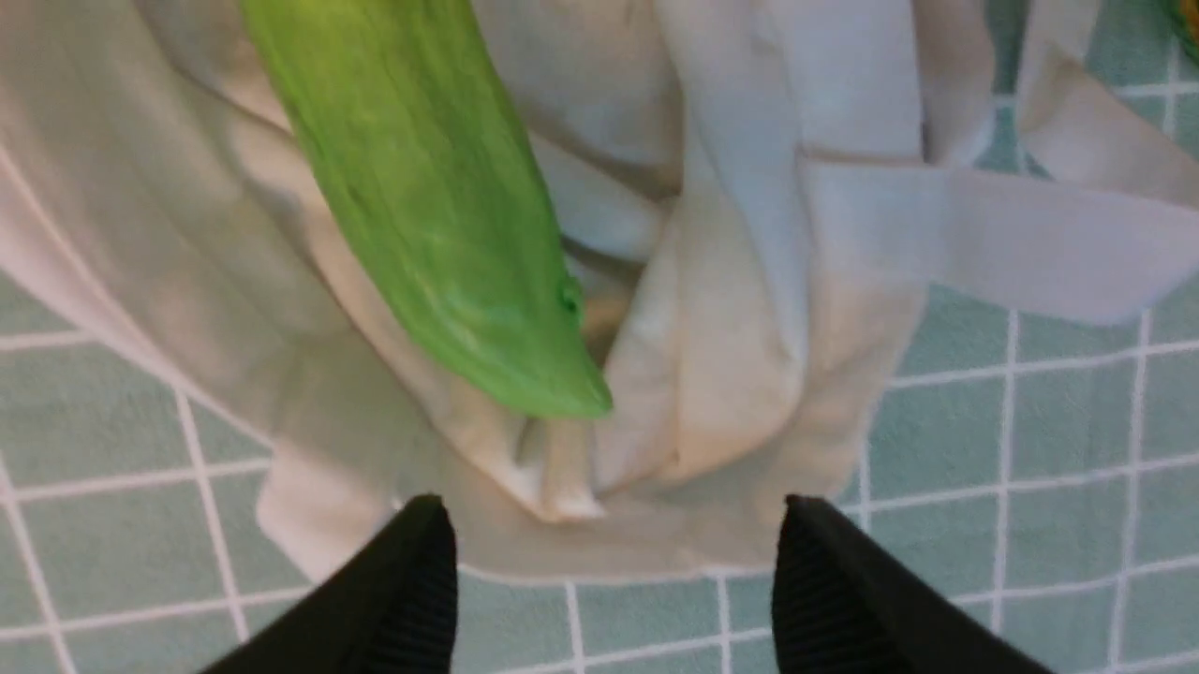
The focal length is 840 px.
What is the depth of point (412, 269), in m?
0.166
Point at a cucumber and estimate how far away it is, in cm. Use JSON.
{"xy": [431, 197], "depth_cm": 16.3}
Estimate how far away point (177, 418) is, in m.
0.221
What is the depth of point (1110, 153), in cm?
23.0
